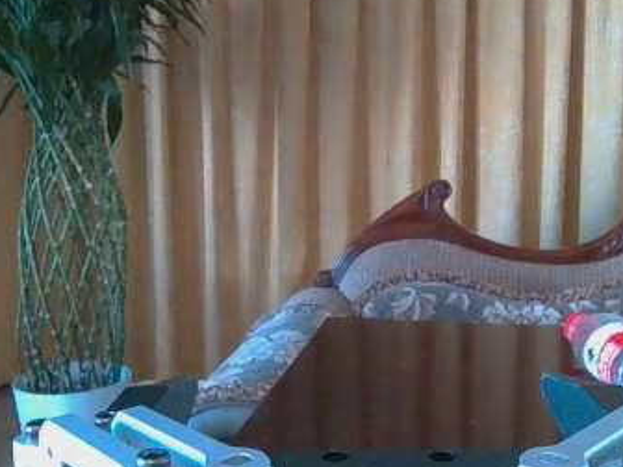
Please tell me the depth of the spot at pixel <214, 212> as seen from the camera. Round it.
268 cm.

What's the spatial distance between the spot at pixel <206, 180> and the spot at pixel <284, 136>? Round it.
I get 33 cm.

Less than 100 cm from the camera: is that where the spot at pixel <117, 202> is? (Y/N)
N.

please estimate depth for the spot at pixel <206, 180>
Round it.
Roughly 267 cm from the viewpoint.

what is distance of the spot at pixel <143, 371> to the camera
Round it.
That's 272 cm.

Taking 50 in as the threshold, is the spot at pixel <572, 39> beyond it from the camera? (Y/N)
Y.

